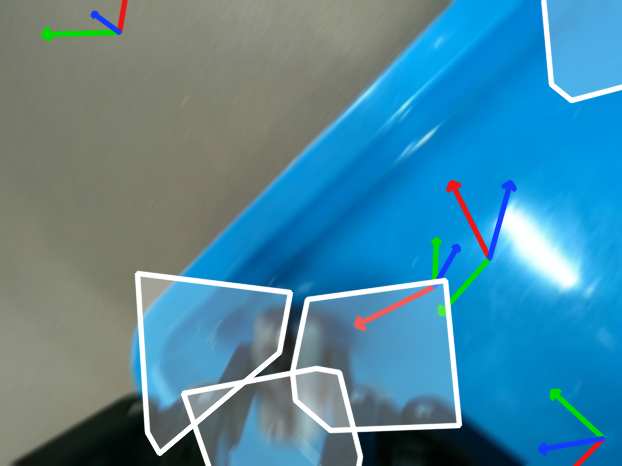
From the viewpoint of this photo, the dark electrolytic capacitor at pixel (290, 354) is 13.1 centimetres away.
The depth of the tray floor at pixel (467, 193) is 14.5 centimetres.
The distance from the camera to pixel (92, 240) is 18.6 centimetres.
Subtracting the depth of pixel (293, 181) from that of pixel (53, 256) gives 6.4 centimetres.
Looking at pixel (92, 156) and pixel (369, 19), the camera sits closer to pixel (369, 19).
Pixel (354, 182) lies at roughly 14.0 centimetres from the camera.
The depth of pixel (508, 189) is 14.2 centimetres.
